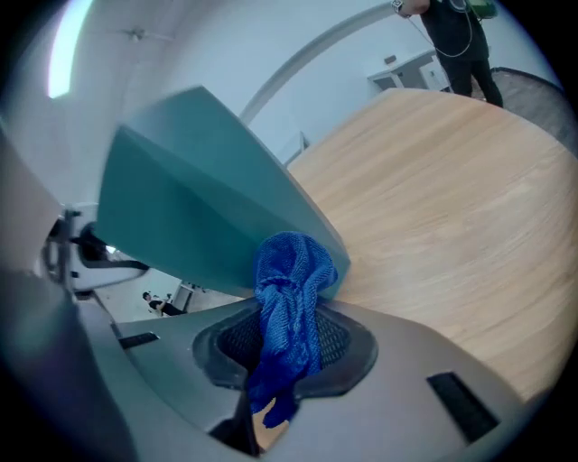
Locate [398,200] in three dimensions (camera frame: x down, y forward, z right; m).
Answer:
(-0.048, 0.192, 0.190)

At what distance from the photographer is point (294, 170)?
722 millimetres

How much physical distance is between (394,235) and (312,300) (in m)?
0.177

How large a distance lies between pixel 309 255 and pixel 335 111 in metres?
2.206

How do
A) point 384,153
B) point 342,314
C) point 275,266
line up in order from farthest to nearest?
point 384,153, point 275,266, point 342,314

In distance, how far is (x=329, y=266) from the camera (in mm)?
97

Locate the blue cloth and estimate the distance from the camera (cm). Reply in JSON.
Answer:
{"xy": [292, 290], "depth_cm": 8.5}

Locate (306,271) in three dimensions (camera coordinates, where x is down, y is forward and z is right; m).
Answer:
(0.030, 0.094, 0.014)

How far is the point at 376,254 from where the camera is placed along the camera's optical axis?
18.3 centimetres

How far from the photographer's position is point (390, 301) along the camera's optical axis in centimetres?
14.3

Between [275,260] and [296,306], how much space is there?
0.120 feet

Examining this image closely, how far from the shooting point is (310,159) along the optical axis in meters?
0.640

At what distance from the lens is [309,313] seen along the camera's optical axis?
0.074m

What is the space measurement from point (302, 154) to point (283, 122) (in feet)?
4.480

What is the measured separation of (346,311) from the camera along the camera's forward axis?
72 mm

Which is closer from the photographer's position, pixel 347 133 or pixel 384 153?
pixel 384 153

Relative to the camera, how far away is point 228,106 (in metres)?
1.442

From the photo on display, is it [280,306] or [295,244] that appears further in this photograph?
[295,244]
